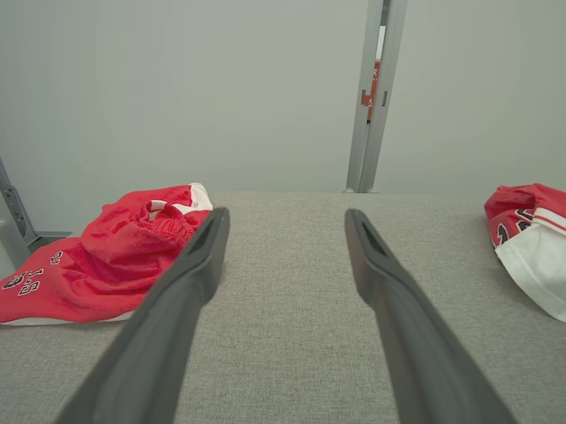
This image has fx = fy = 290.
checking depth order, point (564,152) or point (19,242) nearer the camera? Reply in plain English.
From the camera's viewpoint, the closer of point (564,152) and point (19,242) is point (19,242).
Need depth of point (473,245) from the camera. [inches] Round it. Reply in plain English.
Point (473,245) has a depth from the camera of 14 inches.
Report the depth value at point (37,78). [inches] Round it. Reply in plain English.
Seen from the camera, point (37,78) lies at a depth of 25 inches.
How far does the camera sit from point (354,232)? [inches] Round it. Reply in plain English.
The range from the camera to point (354,232) is 4 inches.
